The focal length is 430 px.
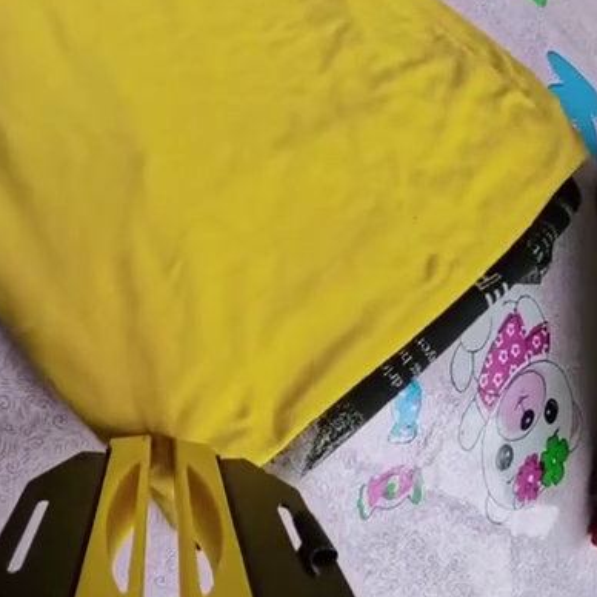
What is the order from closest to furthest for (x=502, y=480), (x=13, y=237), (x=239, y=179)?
(x=13, y=237) → (x=239, y=179) → (x=502, y=480)

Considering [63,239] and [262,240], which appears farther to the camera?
[262,240]

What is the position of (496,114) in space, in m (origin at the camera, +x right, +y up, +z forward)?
(0.112, 0.105, 0.231)

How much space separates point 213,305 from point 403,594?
186mm

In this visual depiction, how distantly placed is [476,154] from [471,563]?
0.725 feet

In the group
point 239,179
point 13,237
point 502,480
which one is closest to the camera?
point 13,237

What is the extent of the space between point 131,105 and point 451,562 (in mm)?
277

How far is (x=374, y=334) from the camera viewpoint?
0.614 feet

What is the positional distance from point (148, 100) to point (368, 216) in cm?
10.2

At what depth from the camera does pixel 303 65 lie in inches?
7.81

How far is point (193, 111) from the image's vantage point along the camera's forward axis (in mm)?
174

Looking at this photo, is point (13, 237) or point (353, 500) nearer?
point (13, 237)

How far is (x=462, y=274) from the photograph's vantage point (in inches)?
8.10

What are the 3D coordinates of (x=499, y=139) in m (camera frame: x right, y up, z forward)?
(0.110, 0.090, 0.228)

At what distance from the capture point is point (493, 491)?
22.8 cm

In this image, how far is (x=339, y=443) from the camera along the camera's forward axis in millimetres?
180

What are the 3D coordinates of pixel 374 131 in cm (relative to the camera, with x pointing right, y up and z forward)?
(3.7, 7.7, 20.1)

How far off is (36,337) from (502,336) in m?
0.236

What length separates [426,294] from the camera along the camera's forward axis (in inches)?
7.75

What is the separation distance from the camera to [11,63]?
150 mm

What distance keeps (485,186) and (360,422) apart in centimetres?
13.5

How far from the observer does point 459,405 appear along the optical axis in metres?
0.225

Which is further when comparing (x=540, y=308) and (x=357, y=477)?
(x=540, y=308)
